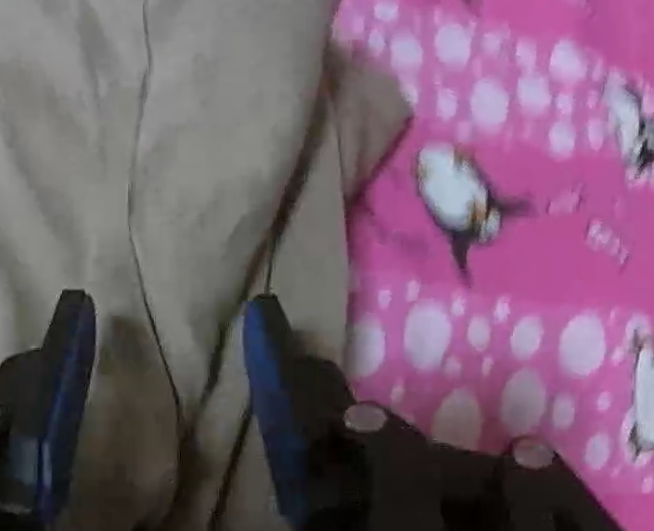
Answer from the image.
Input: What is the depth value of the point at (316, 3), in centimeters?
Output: 17.0 centimetres
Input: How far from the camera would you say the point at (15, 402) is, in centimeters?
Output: 8.1 centimetres
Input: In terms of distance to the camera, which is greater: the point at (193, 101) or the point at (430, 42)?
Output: The point at (430, 42)
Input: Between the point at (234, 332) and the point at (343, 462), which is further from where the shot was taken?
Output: The point at (234, 332)
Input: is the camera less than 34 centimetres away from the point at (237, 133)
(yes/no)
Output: Yes
